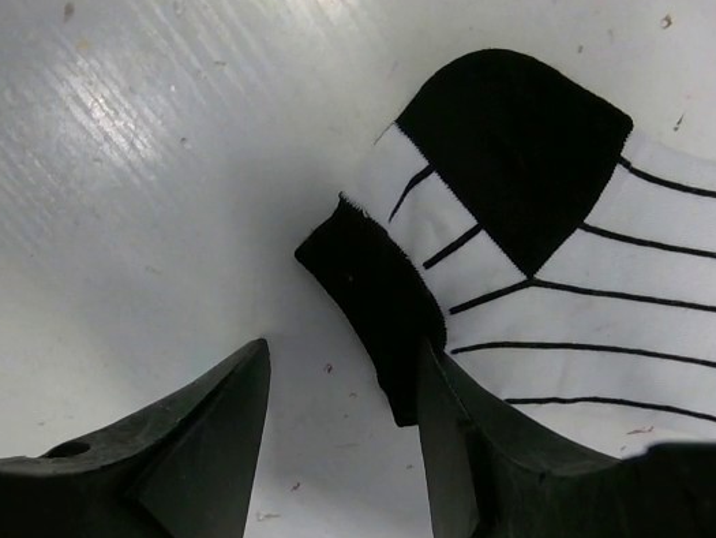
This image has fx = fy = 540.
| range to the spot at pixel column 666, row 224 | 6.0 in |
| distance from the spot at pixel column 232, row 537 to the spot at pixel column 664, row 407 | 5.6 in |
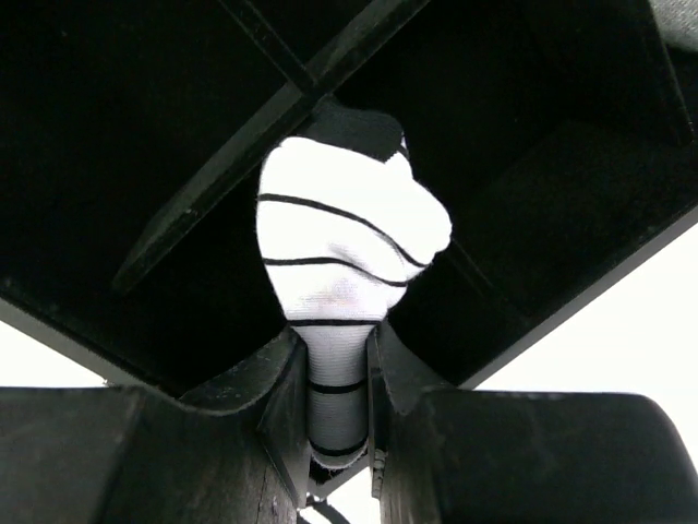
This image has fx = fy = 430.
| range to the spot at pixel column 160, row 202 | 6.2 in |
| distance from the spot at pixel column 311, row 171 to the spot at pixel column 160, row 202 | 3.2 in |
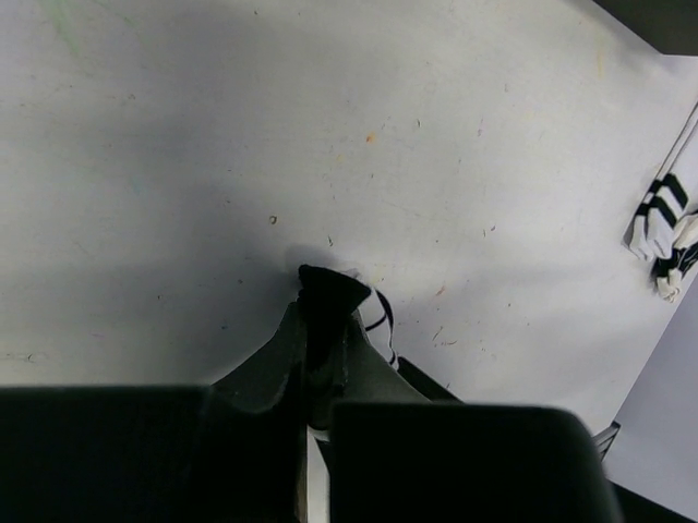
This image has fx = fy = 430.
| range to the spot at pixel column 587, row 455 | 1.2 in |
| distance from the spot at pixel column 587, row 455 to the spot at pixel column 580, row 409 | 20.2 in |
